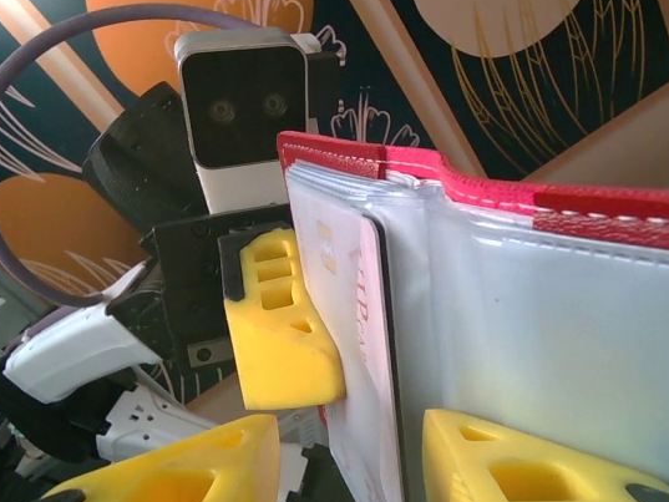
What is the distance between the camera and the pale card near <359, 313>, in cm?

Around 10.2 cm

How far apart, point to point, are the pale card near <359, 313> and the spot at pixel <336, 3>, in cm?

Around 59.3 cm

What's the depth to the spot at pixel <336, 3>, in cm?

Around 60.3 cm

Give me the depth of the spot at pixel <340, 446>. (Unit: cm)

Around 14.4 cm

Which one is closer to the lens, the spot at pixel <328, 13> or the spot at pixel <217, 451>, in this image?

The spot at pixel <217, 451>

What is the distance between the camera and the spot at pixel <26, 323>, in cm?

Around 87.4 cm

